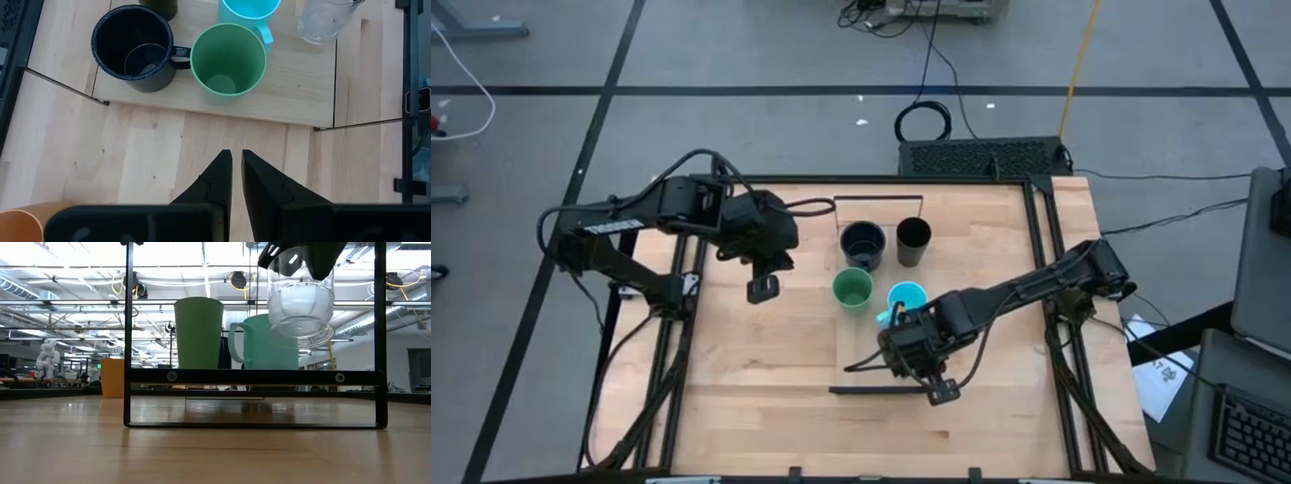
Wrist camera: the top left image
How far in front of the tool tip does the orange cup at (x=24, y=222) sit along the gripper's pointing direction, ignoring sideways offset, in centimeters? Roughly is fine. ~15cm
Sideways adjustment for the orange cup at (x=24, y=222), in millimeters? Left by 292mm
